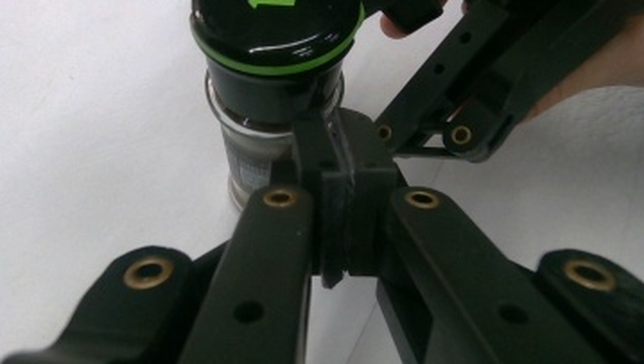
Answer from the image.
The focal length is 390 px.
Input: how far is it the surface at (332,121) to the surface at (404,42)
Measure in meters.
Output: 0.156
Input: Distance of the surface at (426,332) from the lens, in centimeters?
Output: 7.6
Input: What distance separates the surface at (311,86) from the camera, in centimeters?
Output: 9.7
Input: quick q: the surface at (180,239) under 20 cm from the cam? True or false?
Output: True
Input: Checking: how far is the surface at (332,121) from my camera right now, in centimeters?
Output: 10.7
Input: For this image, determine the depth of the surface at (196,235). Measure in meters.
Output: 0.173
